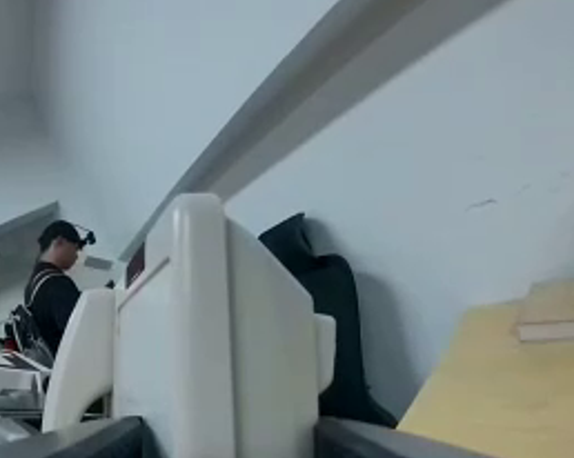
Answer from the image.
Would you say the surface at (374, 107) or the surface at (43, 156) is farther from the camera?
Probably the surface at (43, 156).
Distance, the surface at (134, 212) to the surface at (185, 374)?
I get 73.9 inches.
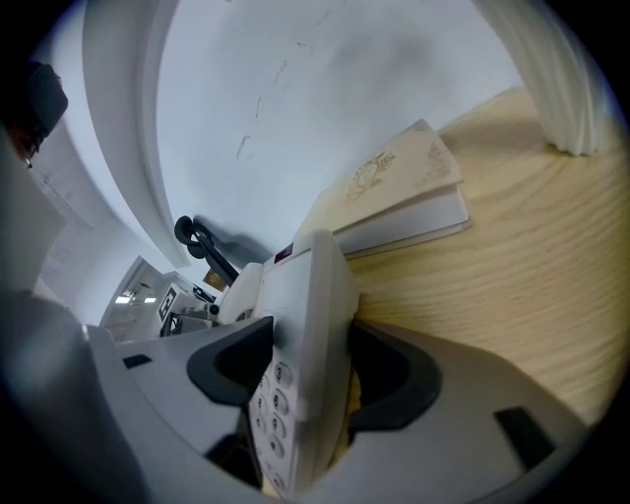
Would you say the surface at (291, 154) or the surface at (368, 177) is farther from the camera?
Probably the surface at (291, 154).
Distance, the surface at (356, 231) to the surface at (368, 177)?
I get 2.5 inches.
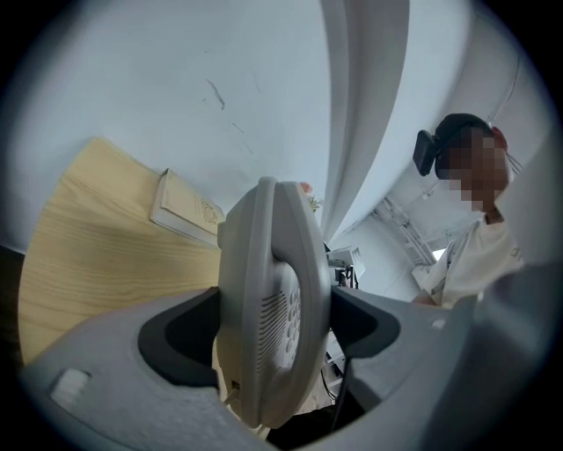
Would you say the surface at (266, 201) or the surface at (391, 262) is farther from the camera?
Probably the surface at (391, 262).
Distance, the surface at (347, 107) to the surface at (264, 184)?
I get 24.7 inches.
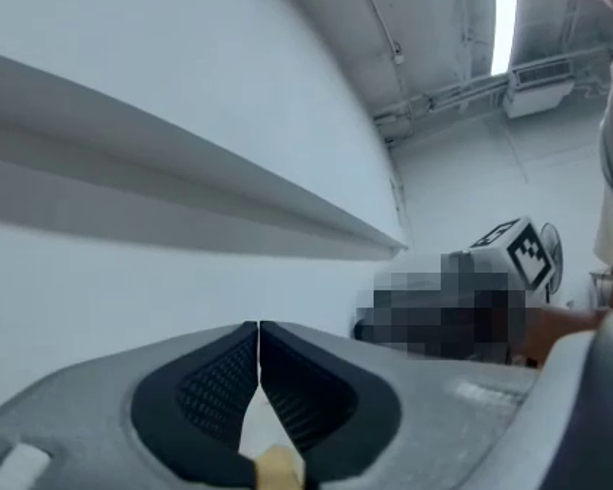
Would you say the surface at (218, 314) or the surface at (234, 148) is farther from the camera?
Probably the surface at (218, 314).
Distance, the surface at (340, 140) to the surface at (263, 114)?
I get 24.4 inches.
